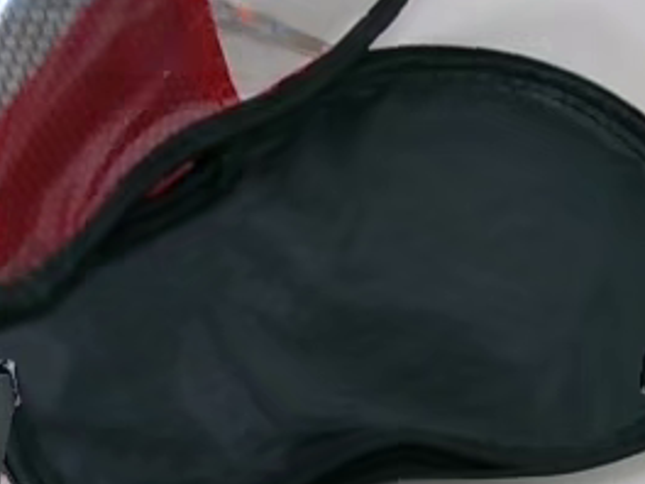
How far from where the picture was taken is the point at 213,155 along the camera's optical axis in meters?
0.321

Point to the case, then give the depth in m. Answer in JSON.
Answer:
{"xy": [438, 282], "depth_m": 0.313}

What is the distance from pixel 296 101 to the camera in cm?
34.4

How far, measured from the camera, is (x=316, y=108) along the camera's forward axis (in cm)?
34.5

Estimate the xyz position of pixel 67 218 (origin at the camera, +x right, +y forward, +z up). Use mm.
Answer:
(-77, 284, 7)

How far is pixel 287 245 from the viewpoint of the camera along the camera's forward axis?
0.308 meters

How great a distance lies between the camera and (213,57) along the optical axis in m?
0.307

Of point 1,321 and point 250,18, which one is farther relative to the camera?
point 250,18

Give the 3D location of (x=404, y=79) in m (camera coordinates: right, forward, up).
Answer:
(0.029, 0.360, 0.059)

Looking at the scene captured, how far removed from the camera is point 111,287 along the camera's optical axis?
0.945 feet

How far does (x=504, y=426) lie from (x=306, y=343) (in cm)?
6.3

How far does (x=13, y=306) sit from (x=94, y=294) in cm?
2.5

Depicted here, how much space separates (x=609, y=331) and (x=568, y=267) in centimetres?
2.6

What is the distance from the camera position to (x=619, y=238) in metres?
0.344

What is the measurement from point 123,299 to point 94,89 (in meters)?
0.063

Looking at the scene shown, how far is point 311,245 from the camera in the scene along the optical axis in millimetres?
310
